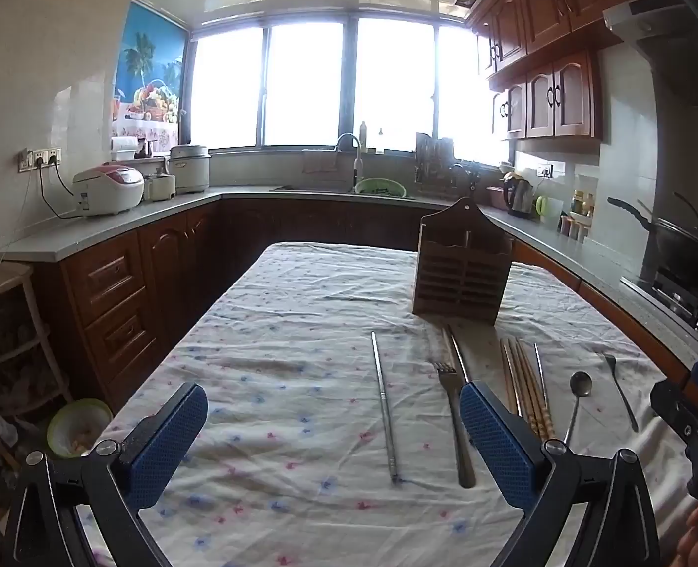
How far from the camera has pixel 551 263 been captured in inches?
33.35

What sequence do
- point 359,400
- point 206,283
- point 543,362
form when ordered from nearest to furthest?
point 359,400 < point 543,362 < point 206,283

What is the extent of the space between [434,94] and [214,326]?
2310 millimetres

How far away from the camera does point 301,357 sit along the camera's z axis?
1.131ft

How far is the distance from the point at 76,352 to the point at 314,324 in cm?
86.8

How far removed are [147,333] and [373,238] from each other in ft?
3.903

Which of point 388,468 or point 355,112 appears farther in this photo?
point 355,112

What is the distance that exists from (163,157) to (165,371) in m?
1.901

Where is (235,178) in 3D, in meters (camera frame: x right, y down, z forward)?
(-0.836, -0.789, 2.078)

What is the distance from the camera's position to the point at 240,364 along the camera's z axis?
32.2 cm

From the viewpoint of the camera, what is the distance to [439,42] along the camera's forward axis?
1.774 metres

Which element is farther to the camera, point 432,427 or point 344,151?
point 344,151

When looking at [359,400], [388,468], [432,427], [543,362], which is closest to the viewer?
[388,468]

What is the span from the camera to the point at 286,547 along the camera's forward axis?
140 millimetres

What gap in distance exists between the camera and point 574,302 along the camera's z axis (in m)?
0.560

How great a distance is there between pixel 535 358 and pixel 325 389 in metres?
0.298

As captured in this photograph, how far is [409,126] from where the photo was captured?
2051 millimetres

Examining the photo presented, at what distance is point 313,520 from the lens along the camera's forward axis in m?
0.163

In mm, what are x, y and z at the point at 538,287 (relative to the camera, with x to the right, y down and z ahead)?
(449, 6, 625)

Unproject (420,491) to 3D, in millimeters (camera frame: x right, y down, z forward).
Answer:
(57, 157, 190)

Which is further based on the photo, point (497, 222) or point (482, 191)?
point (482, 191)

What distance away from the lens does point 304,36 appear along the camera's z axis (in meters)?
1.816

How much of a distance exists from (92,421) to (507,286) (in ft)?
4.141
